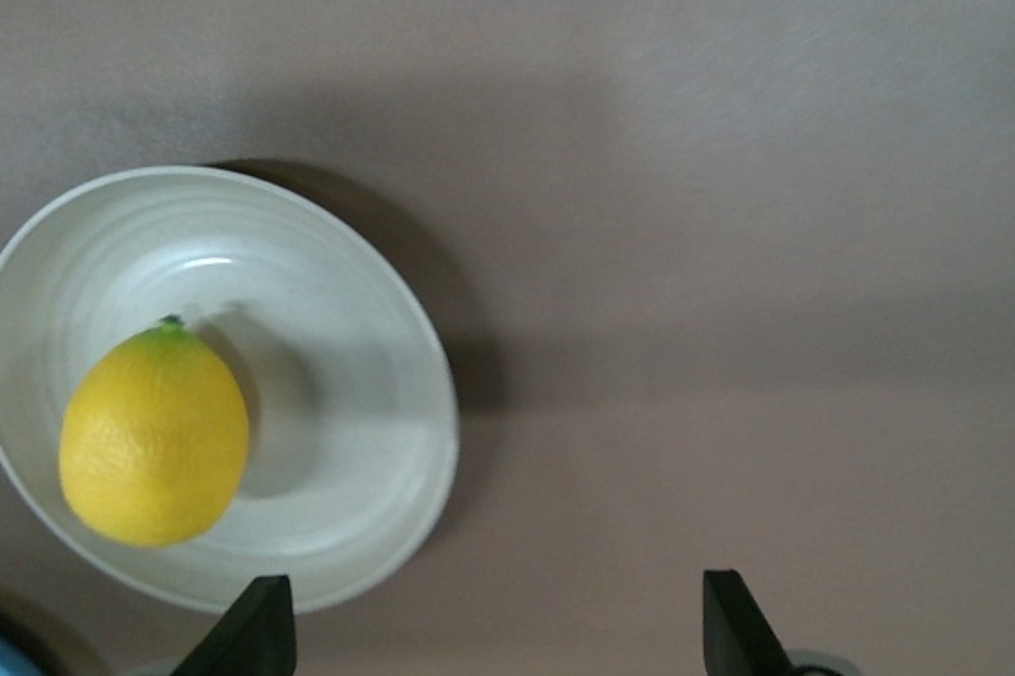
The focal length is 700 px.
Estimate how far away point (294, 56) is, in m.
0.25
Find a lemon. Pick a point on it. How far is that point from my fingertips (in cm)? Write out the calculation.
Where the fingertips would meet: pixel (500, 581), depth ≈ 16.4 cm
Lemon: pixel (155, 425), depth ≈ 24.5 cm
Forward = object depth - fingertip depth = 24.5 - 16.4 = 8.1 cm
Right of the fingertips ≈ -12.8 cm
Down from the fingertips ≈ -2.5 cm
Straight-line distance = √(forward² + right² + down²) = √(8.1² + (-12.8)² + (-2.5)²) = 15.4 cm
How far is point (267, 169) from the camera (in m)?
0.27
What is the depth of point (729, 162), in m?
0.26
